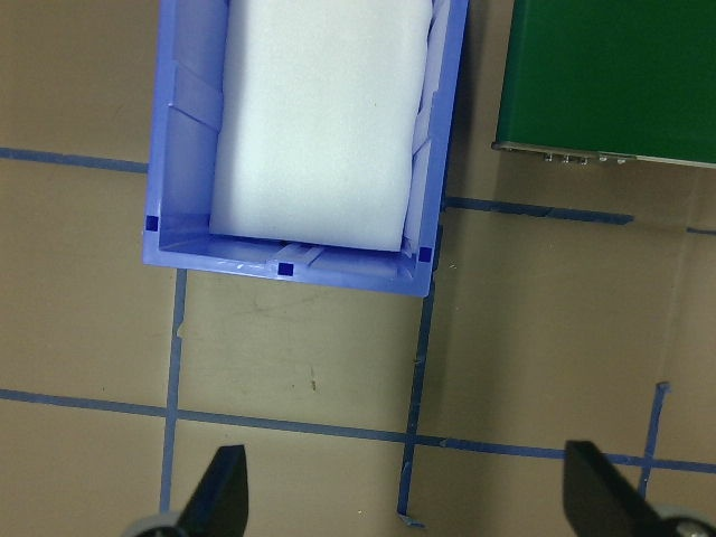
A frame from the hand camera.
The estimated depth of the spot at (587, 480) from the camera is 0.13 m.
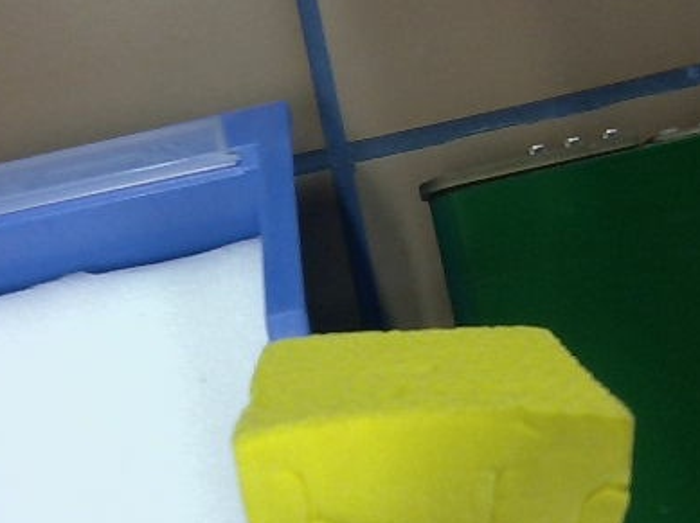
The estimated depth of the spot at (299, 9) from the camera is 0.37 m.
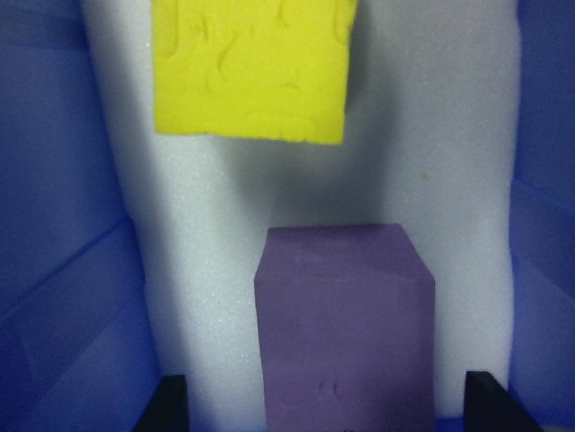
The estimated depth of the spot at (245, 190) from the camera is 0.20 m.
